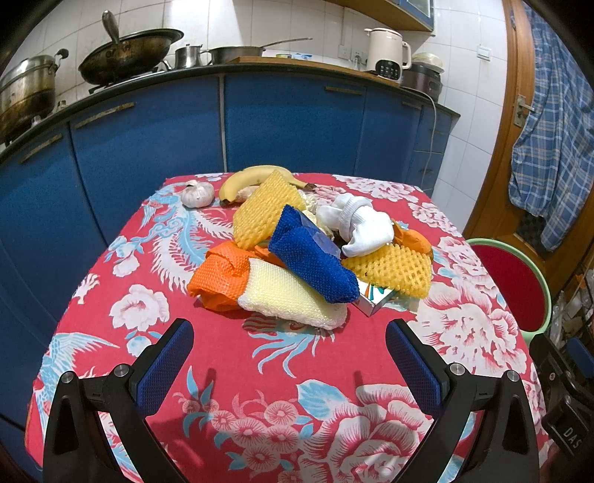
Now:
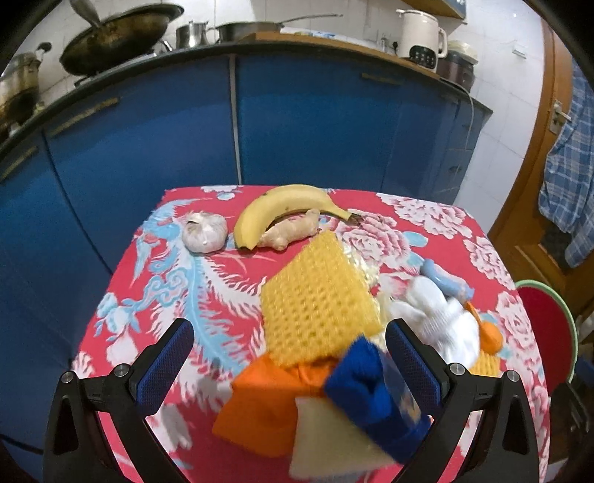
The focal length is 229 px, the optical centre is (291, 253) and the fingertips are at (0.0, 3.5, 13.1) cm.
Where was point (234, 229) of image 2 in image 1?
[219, 191]
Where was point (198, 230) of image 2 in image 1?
[193, 190]
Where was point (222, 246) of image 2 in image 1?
[210, 203]
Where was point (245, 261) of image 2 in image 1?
[226, 211]
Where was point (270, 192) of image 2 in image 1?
[246, 169]
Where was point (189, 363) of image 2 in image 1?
[178, 266]
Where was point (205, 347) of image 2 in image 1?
[191, 255]
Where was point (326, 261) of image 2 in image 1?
[274, 183]
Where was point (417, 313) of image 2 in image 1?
[336, 209]
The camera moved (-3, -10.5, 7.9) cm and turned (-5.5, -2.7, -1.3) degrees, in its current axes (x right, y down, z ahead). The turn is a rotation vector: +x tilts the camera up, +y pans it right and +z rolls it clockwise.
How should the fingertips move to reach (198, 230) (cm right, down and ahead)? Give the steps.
In image 1: (193, 190)
Lens distortion: too large to triangulate
Depth by eye: about 23.4 cm
Right of the camera: about -10.2 cm
Down from the camera: about -2.5 cm
Offset = (right, down, depth) - fingertips = (-10.2, -2.5, 23.4) - (0.0, 3.5, 13.1) = (-10.2, -6.0, 10.3) cm
If I closed now, would that point be between the fingertips? no
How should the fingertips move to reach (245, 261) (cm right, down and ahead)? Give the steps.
In image 1: (226, 211)
Lens distortion: small
Without the rotation = (226, 211) rotated by (5.5, 2.7, 1.3) degrees = (237, 187)
Shift in y = 187 - 261 = -74 px
Pixels from centre = 187 - 253 = -66 px
Depth = (focal length * move down - pixels from centre * move ahead) / shift = (229 * (-10.5) - (-66) * 7.9) / (-74) = (-2404.5 - (-521.4)) / (-74) = -1883.1 / (-74) = 25.4 cm
Right of the camera = (x - centre x) * depth / focal length = (245 - 291) * 25.4 / 229 = -5.1 cm
Down from the camera = (y - centre y) * depth / focal length = (261 - 253) * 25.4 / 229 = 0.9 cm
Offset = (right, down, depth) - fingertips = (-5.1, 0.9, 25.4) - (0.0, 3.5, 13.1) = (-5.1, -2.6, 12.3) cm
If I closed now, would that point be between the fingertips? no
